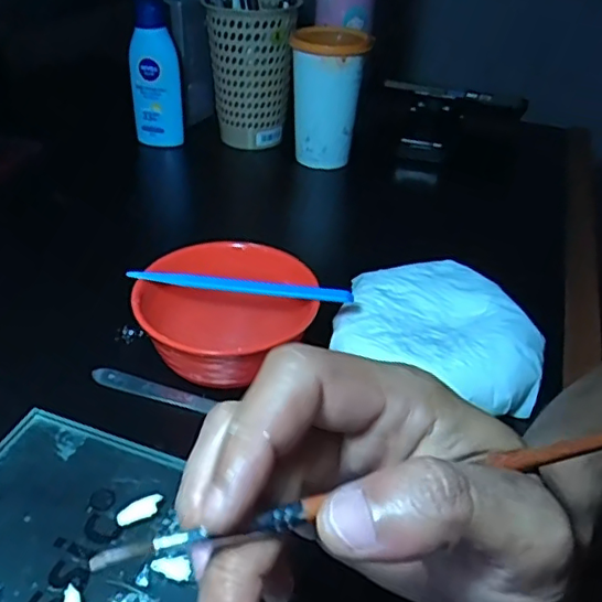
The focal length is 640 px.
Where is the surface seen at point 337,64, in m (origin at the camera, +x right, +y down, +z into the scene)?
(0.034, -0.218, 0.580)

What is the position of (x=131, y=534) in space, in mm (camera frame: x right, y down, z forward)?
(-79, 109, 303)

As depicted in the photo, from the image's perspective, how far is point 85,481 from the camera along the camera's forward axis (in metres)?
0.331

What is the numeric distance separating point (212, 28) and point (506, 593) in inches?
22.65

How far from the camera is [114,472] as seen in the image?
336mm

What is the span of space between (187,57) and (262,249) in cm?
35.2

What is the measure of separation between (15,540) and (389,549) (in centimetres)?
21.5

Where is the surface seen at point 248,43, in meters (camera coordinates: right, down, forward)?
(-0.051, -0.250, 0.607)

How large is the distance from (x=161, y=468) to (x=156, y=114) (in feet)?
1.409

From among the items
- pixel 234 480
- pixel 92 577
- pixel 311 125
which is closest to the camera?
pixel 234 480

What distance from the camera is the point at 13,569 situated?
28.7 centimetres

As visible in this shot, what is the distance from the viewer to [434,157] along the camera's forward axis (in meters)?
0.659

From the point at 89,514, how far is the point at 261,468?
0.188 metres

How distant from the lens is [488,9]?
1075 millimetres

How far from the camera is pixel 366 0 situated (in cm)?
63.4

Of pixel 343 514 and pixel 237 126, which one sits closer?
pixel 343 514

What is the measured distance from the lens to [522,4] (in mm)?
1028

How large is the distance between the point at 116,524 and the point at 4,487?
65mm

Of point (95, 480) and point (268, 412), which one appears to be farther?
point (95, 480)

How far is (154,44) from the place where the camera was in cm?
61.2

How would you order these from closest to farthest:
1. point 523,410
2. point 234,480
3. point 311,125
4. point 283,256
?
point 234,480, point 523,410, point 283,256, point 311,125

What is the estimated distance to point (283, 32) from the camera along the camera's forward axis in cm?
61.1

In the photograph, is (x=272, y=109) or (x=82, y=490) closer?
(x=82, y=490)
